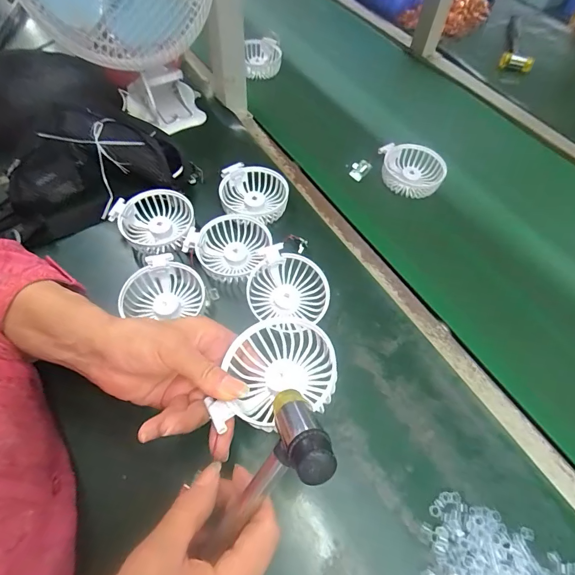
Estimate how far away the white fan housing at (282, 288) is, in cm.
41.1
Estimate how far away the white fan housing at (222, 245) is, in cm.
43.9
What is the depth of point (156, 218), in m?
0.44
